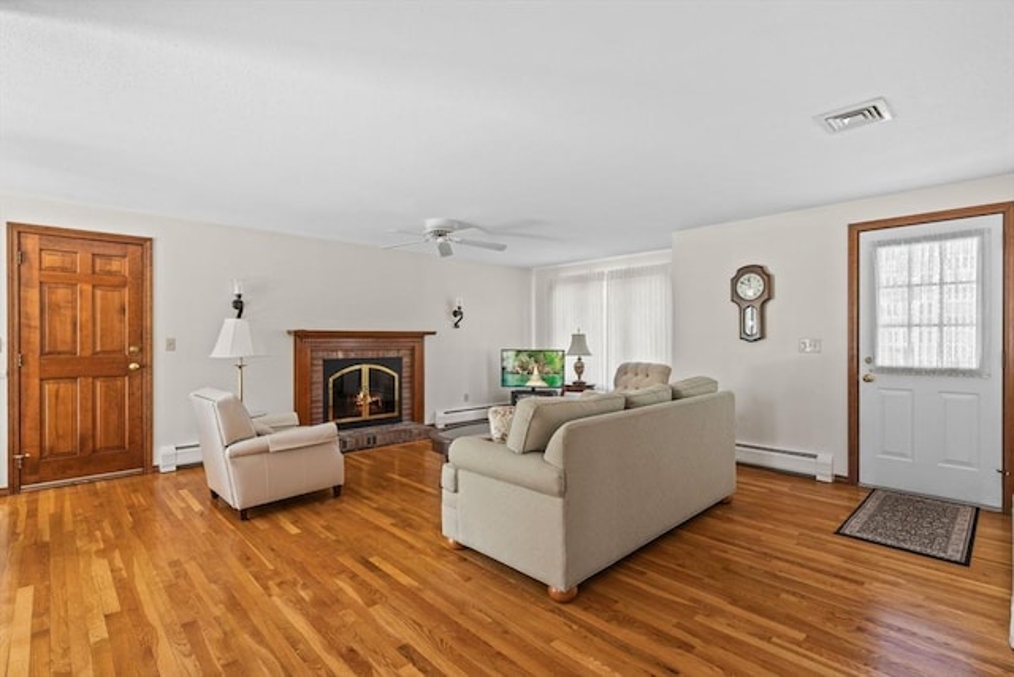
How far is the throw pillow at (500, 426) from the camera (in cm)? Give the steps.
Edge pixels: (500, 405), (500, 442)
Actual span ≈ 21.1 cm
Span in the image = 442 - 405 = 37 px
Focal length ≈ 500 px
Distance from the camera = focal length · actual span / span in the image = 500 · 21.1 / 37 = 285.1 cm
